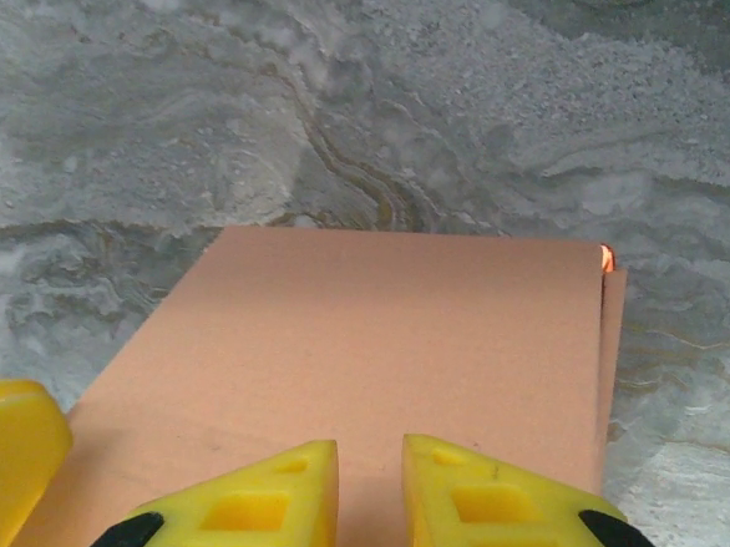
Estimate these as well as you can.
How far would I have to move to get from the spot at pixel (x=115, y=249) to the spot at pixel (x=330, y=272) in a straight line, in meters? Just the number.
0.181
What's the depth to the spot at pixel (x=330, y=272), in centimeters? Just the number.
16.1
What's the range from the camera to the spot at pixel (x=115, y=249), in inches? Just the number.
11.1
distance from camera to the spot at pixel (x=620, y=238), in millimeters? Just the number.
180
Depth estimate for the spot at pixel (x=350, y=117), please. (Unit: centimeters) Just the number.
23.0
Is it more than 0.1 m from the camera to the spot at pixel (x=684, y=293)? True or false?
True.
